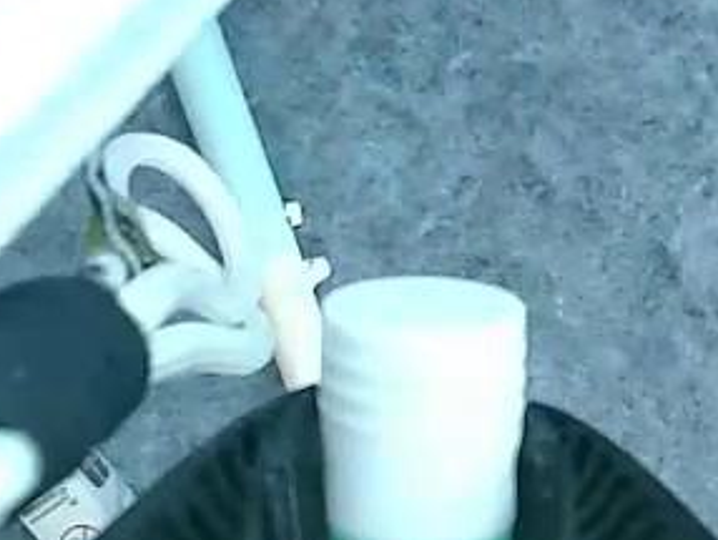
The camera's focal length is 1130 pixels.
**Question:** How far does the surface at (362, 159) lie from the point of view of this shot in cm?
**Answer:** 24.1 cm

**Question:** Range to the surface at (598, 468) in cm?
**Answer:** 11.6 cm

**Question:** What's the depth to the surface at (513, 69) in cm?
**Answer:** 23.4 cm

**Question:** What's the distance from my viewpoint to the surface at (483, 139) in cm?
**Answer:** 23.8 cm

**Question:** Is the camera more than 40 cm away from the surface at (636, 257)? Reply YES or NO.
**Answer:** NO

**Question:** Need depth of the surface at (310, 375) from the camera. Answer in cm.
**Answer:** 24.3 cm

